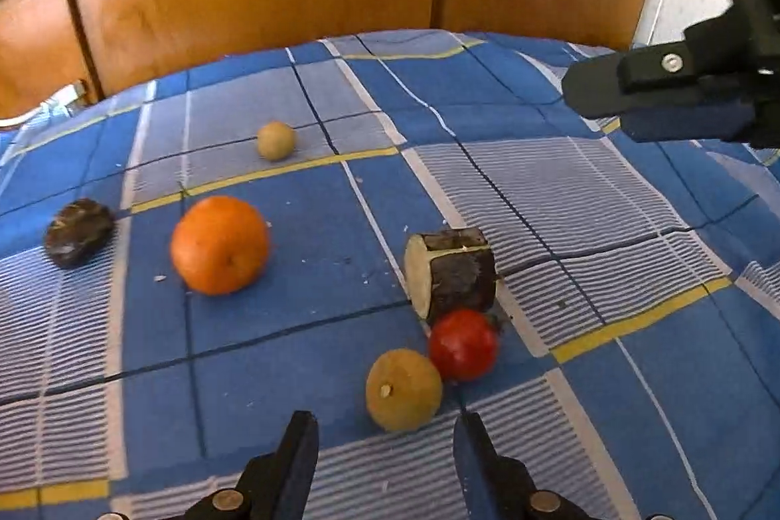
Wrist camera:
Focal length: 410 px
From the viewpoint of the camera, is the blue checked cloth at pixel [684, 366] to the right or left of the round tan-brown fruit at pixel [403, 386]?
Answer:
Right.
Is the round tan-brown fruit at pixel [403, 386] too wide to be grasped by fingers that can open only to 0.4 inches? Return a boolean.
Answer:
True
